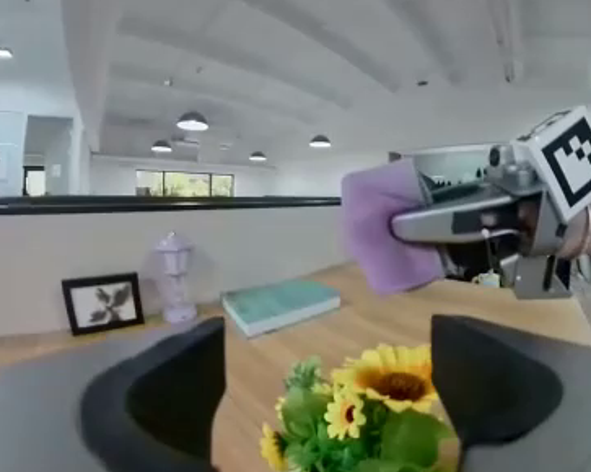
Tell me the distance from the viewpoint to the spot at x=489, y=0. (in m)
1.57 meters
what is distance of the spot at x=461, y=388 to the camera
(in m)
0.08 meters
Nearer to camera: the spot at x=230, y=142, or the spot at x=352, y=26?
the spot at x=352, y=26
